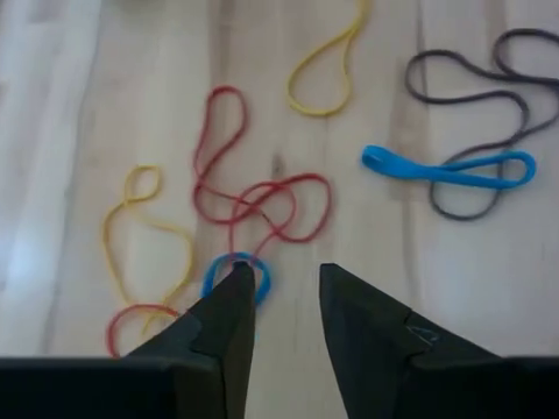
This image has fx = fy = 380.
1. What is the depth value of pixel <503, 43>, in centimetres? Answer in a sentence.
The depth of pixel <503, 43> is 21.7cm.
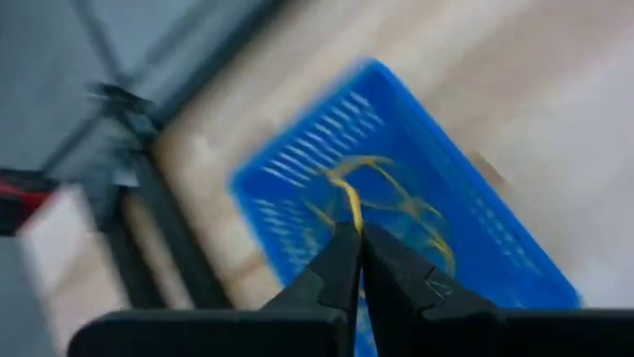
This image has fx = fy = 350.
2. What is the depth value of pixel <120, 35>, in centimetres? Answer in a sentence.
The depth of pixel <120, 35> is 165.6cm.
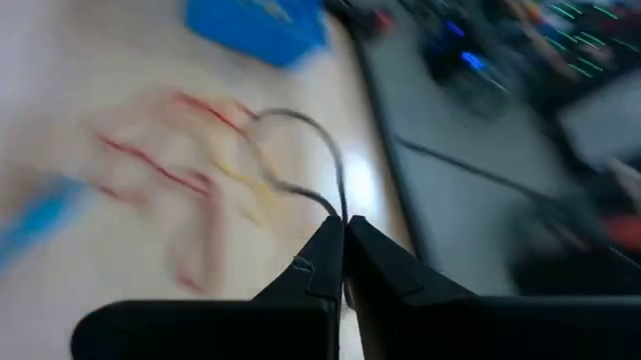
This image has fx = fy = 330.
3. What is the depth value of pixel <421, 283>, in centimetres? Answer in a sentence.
The depth of pixel <421, 283> is 6.3cm.
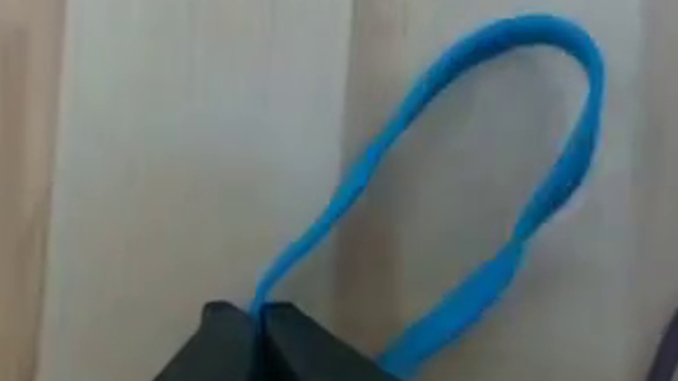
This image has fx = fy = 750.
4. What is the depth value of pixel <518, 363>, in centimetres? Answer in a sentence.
The depth of pixel <518, 363> is 12.3cm.
